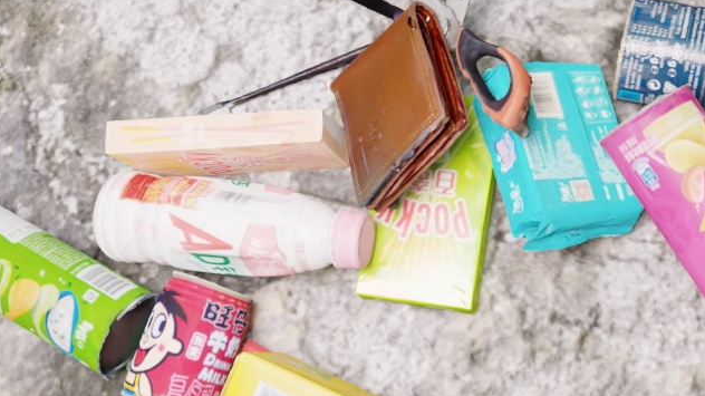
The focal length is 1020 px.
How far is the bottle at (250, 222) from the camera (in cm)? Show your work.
Endpoints: (92, 214), (374, 242)
Real size ≈ 20.2 cm
Size in pixels = sqrt((374 - 92)^2 + (242 - 214)^2) = 283 px
Distance = focal length * real size / size in pixels = 1020 * 20.2 / 283 = 72.8 cm
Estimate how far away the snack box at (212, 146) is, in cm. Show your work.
Endpoints: (104, 151), (342, 137)
Real size ≈ 17.3 cm
Size in pixels = sqrt((342 - 104)^2 + (151 - 137)^2) = 238 px
Distance = focal length * real size / size in pixels = 1020 * 17.3 / 238 = 74.1 cm
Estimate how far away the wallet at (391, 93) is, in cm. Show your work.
Endpoints: (419, 2), (372, 209)
Real size ≈ 14.5 cm
Size in pixels = sqrt((419 - 372)^2 + (209 - 2)^2) = 212 px
Distance = focal length * real size / size in pixels = 1020 * 14.5 / 212 = 69.8 cm
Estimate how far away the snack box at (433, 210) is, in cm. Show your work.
Endpoints: (469, 95), (436, 308)
Real size ≈ 15.6 cm
Size in pixels = sqrt((469 - 436)^2 + (308 - 95)^2) = 216 px
Distance = focal length * real size / size in pixels = 1020 * 15.6 / 216 = 73.7 cm
